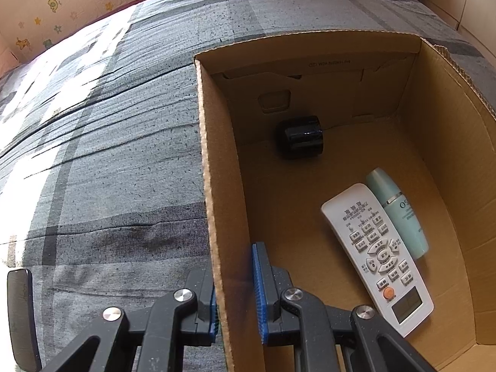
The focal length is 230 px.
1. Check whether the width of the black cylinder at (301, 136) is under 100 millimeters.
Yes.
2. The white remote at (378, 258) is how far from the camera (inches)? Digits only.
5.8
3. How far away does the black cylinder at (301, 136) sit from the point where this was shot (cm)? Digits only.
19.9
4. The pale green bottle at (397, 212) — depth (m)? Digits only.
0.158
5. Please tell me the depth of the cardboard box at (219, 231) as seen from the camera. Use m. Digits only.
0.094
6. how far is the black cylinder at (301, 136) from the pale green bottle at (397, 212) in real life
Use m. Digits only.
0.108
